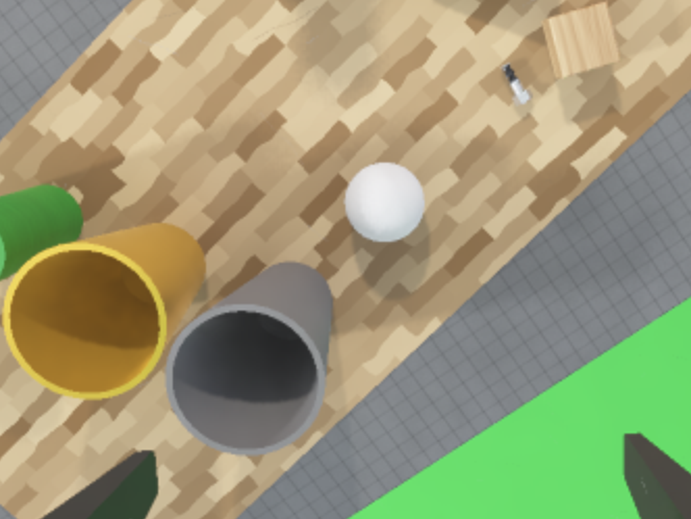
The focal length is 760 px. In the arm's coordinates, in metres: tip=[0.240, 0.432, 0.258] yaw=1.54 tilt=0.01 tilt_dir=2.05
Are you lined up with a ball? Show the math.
Ball: at (384, 203)
Going straight down, the gripper lands at: (412, 210)
Offset right in the image ≈ -0.014 m
Offset up in the image ≈ 0.006 m
Image right, in the arm's axes = (cos(yaw), sin(yaw)) = (cos(1.54), sin(1.54)) = (0.031, 1.000)
Image up, in the arm's axes = (-sin(yaw), cos(yaw)) = (-1.000, 0.031)
Move = offset right × image right + offset up × image up = -0.014 × (0.031, 1.000) + 0.006 × (-1.000, 0.031) = (-0.006, -0.014) m
Target = tip + move = (0.240, 0.432) + (-0.006, -0.014) = (0.234, 0.418) m
Distance to move = √((-0.006)² + (-0.014)²) = 0.015 m
Lined up (within 0.02 m)? 0.015 < 0.02, so yes
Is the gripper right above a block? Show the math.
Block: at (581, 40)
Going straight down, the gripper lands at: (412, 210)
Offset right in the image ≈ 0.090 m
Offset up in the image ≈ 0.084 m
Image right, in the arm's axes = (cos(yaw), sin(yaw)) = (cos(1.54), sin(1.54)) = (0.031, 1.000)
Image up, in the arm's axes = (-sin(yaw), cos(yaw)) = (-1.000, 0.031)
Move = offset right × image right + offset up × image up = 0.090 × (0.031, 1.000) + 0.084 × (-1.000, 0.031) = (-0.081, 0.093) m
Target = tip + move = (0.240, 0.432) + (-0.081, 0.093) = (0.159, 0.525) m
Distance to move = √((-0.081)² + 0.093²) = 0.123 m
Lined up (within 0.02 m)? 0.123 ≥ 0.02, so no
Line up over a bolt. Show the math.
Bolt: at (517, 86)
Going straight down, the gripper lands at: (412, 210)
Offset right in the image ≈ 0.059 m
Offset up in the image ≈ 0.061 m
Image right, in the arm's axes = (cos(yaw), sin(yaw)) = (cos(1.54), sin(1.54)) = (0.031, 1.000)
Image up, in the arm's axes = (-sin(yaw), cos(yaw)) = (-1.000, 0.031)
Move = offset right × image right + offset up × image up = 0.059 × (0.031, 1.000) + 0.061 × (-1.000, 0.031) = (-0.059, 0.061) m
Target = tip + move = (0.240, 0.432) + (-0.059, 0.061) = (0.181, 0.493) m
Distance to move = √((-0.059)² + 0.061²) = 0.085 m
Lined up to begin with (within 0.02 m)? 0.085 ≥ 0.02, so no
